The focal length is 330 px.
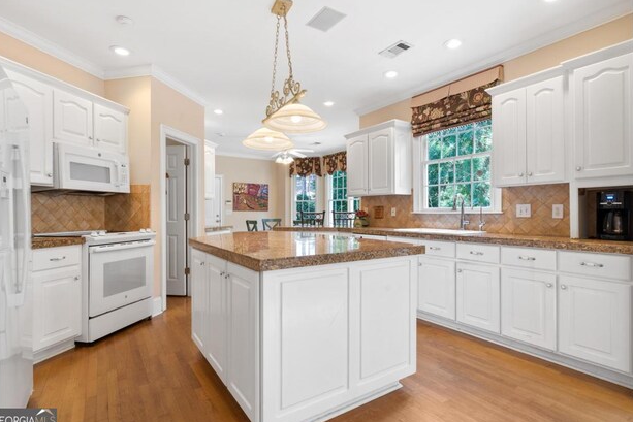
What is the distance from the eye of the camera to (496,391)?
206 cm

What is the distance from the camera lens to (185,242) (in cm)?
459

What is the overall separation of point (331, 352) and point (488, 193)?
2.75 m

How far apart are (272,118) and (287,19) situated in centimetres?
97

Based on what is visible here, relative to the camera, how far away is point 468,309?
9.67 feet

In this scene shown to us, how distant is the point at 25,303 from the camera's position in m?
1.70

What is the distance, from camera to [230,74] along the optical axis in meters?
3.90

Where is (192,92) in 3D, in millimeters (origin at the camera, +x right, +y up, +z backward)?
(-1666, 1599, -4430)

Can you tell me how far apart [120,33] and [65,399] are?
9.62 feet

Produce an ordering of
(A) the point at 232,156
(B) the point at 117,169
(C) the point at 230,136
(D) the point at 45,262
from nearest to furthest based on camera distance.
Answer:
(D) the point at 45,262
(B) the point at 117,169
(C) the point at 230,136
(A) the point at 232,156

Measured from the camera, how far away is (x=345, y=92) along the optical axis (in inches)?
177

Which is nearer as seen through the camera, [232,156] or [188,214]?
[188,214]

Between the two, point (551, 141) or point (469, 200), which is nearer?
point (551, 141)

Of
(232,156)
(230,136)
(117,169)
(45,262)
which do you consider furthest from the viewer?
(232,156)

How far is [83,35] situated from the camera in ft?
9.90

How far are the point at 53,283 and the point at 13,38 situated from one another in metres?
2.18

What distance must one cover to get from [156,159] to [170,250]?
4.77ft

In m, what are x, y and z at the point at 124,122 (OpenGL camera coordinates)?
(-2.13, 0.99, -3.67)

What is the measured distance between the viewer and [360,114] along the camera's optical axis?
5.23 metres

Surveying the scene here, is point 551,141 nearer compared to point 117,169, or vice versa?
point 551,141

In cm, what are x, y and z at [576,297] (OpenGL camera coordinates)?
(182, -61, -226)

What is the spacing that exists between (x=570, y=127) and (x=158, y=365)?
3.66 metres

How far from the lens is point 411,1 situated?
2510mm
